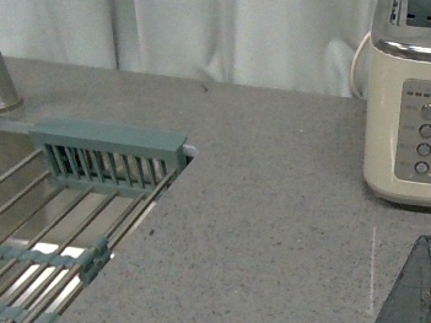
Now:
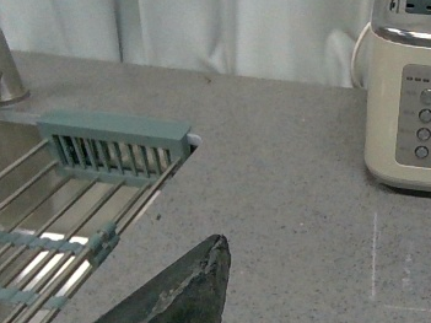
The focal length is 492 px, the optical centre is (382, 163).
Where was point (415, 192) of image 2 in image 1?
[415, 207]
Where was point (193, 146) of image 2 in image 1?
[189, 158]
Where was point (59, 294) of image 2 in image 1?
[49, 310]
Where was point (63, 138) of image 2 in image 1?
[56, 147]
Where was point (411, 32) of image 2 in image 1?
[412, 46]
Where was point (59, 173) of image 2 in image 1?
[52, 183]
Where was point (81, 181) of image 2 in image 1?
[75, 191]
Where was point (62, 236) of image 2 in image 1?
[55, 247]
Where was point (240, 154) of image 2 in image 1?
[236, 166]
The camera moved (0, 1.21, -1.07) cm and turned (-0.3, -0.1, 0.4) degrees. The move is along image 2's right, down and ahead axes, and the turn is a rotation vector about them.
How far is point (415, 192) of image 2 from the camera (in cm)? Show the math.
Same point in image 1: (415, 207)
Lens distortion: small
With the camera's turn undone = (415, 207) rotated by (0.3, 0.1, -0.4) degrees = (416, 204)
Shift in y = 204 − 192 = 12 px
Pixels from centre = 204 − 163 = 41 px
Depth = (focal length × move down − pixels from centre × move ahead) ÷ shift = (492 × 1.21 − 41 × (-1.07)) ÷ 12 = (595.32 − (-43.87)) ÷ 12 = 639.19 ÷ 12 = 53.3 cm
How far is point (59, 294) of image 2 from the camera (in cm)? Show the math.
Same point in image 1: (49, 310)
Lens distortion: too large to triangulate
Estimated depth ≈ 47.0 cm
